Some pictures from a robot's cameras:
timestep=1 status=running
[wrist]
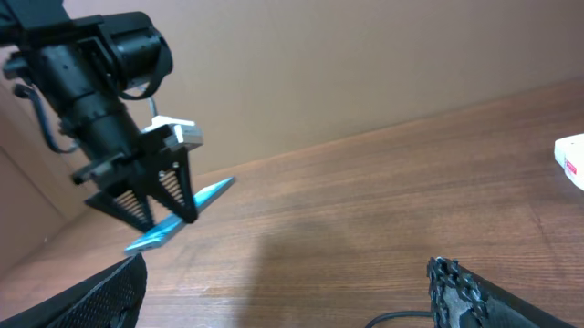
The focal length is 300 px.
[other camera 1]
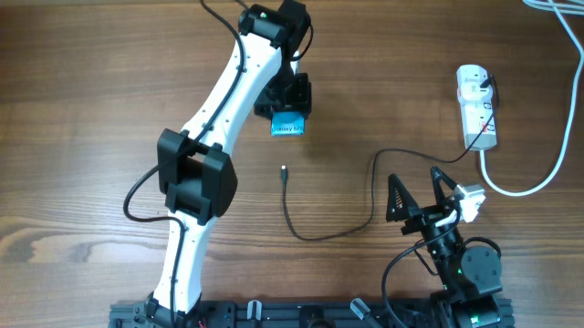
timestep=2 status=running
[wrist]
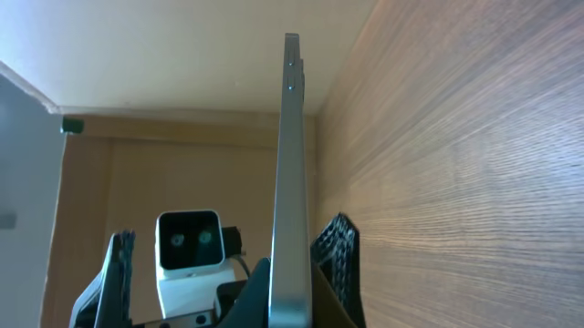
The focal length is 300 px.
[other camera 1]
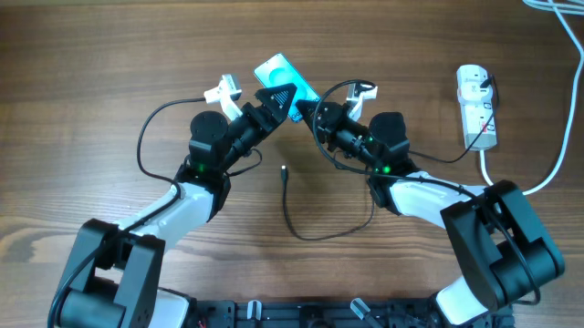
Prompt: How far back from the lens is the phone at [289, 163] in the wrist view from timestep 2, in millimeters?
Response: approximately 79mm

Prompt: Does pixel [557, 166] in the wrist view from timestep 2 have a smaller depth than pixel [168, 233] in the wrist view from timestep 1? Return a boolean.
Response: true

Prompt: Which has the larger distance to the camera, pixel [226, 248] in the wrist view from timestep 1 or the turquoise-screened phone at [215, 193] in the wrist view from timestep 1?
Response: pixel [226, 248] in the wrist view from timestep 1

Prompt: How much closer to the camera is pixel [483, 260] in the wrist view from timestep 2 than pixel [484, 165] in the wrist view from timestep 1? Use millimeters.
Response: 145mm

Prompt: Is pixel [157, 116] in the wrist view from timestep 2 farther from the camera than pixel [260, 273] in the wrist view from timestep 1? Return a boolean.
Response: true

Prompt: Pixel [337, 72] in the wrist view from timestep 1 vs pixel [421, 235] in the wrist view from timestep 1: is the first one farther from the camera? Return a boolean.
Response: true

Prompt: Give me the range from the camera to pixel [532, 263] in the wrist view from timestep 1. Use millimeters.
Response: approximately 251mm

